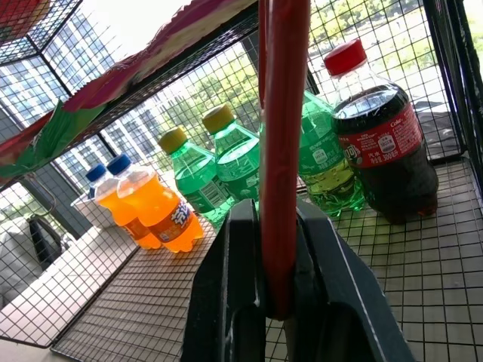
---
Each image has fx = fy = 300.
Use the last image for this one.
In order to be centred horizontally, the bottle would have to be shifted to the left.
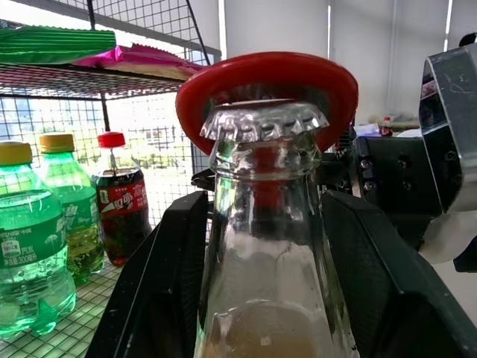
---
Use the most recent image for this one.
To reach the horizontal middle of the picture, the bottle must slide right.
